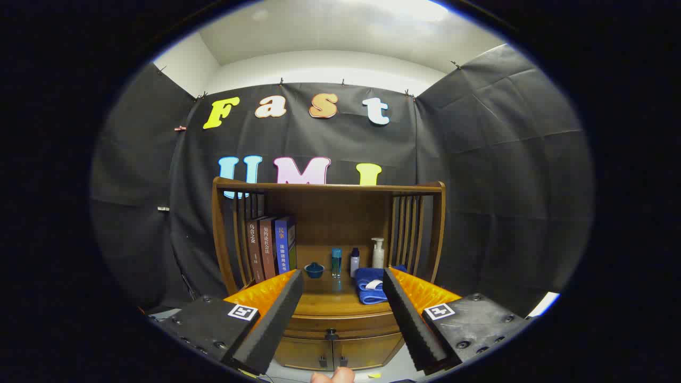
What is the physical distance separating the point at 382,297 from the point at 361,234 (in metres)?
0.334

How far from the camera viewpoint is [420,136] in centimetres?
107.5

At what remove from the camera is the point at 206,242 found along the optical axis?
34.49 inches

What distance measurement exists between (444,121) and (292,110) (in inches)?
40.07

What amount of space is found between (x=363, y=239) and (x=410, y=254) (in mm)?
238

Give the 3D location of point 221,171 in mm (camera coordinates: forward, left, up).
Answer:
(912, 804, 205)

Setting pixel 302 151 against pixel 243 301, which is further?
pixel 302 151

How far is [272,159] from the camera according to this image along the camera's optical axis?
0.975 meters

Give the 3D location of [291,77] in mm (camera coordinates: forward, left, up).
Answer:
(1050, 443, 1143)

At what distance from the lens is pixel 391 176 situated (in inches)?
41.38

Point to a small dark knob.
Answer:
(332, 334)

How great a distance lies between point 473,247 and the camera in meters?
0.679

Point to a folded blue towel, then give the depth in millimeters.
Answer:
(371, 287), 423 millimeters

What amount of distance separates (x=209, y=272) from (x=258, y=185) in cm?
117.1

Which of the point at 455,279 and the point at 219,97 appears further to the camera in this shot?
the point at 219,97

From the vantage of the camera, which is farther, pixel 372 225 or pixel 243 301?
pixel 372 225

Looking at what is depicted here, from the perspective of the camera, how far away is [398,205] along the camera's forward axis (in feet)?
2.221

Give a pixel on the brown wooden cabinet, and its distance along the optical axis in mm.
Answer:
(330, 213), 692 mm

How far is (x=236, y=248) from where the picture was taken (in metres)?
0.409

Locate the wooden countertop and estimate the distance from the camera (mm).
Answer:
[327, 300], 432 mm

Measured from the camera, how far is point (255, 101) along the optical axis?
97.7cm
